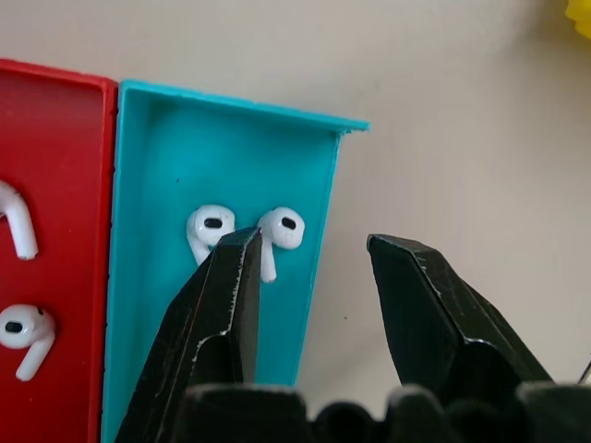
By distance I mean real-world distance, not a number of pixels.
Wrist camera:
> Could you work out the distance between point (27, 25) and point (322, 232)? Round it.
About 0.11 meters
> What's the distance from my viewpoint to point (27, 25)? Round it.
About 0.11 meters
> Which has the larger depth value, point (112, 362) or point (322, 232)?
Point (322, 232)
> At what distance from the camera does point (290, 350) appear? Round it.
About 0.14 meters
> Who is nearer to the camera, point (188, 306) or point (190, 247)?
Point (188, 306)
